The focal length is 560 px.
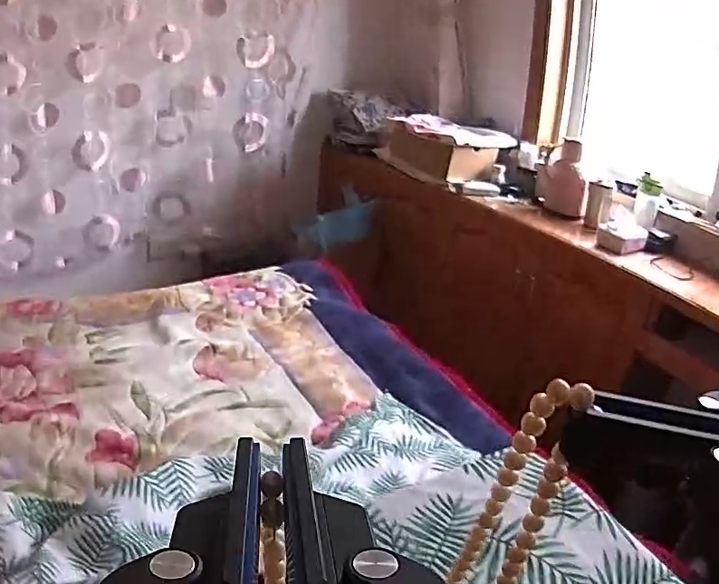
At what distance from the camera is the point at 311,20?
81.18 inches

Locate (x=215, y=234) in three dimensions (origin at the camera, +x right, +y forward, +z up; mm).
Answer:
(-573, 2185, 233)

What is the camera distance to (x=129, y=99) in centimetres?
179.1

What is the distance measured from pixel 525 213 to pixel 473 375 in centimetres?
54.9

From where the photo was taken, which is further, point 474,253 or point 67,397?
point 474,253

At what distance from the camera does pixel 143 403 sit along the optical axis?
0.98 m

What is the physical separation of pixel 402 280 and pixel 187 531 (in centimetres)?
196.0

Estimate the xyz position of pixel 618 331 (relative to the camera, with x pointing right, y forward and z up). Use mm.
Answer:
(688, 1354, -96)

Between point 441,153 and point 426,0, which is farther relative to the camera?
point 426,0

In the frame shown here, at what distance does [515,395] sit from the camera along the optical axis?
65.44 inches

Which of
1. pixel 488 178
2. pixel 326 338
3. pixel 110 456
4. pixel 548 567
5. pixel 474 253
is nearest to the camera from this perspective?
pixel 548 567

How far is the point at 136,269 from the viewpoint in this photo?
2.06 metres

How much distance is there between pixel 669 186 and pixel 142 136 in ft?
6.15

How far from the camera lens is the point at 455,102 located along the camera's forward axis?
2.14m

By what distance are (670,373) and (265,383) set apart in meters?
0.99

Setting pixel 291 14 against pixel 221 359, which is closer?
pixel 221 359

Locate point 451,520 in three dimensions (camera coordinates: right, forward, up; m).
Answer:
(0.086, 0.457, -0.198)

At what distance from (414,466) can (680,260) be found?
112.8 centimetres

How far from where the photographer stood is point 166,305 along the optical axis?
133.5 centimetres

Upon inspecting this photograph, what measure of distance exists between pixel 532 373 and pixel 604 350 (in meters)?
0.27

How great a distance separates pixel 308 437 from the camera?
3.160ft

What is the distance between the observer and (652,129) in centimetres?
170.5

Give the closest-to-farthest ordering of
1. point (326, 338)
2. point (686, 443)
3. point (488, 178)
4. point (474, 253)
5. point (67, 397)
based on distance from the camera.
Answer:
point (686, 443) < point (67, 397) < point (326, 338) < point (474, 253) < point (488, 178)
